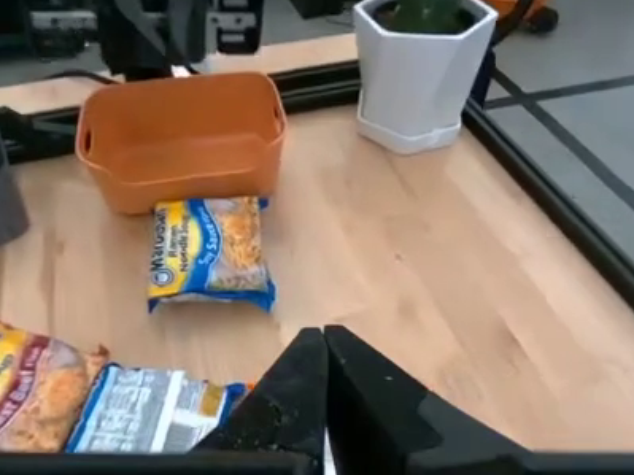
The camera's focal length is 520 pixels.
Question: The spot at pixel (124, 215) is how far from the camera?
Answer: Close to 515 millimetres.

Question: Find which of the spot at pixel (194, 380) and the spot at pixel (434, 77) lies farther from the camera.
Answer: The spot at pixel (434, 77) is further.

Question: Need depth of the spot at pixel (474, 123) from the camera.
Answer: 625 millimetres.

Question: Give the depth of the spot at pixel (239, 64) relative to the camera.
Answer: 716 millimetres from the camera.

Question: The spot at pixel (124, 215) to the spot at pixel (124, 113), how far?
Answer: I get 116 millimetres.

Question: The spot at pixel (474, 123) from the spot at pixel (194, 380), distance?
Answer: Around 446 millimetres.

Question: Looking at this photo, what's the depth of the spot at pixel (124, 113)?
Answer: It's 545 millimetres away.

